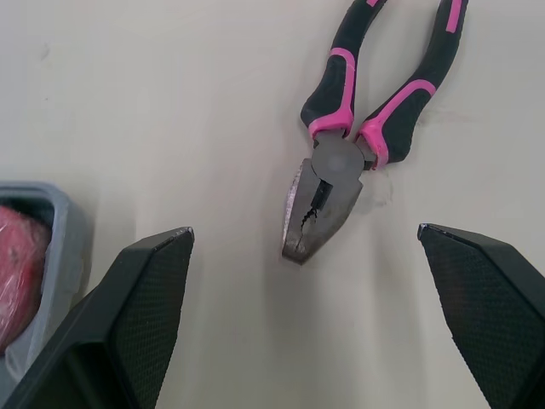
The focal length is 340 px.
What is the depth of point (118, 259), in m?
0.07
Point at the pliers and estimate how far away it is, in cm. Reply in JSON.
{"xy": [326, 189], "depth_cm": 13.7}
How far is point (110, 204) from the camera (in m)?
0.15
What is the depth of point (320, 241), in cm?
13.6
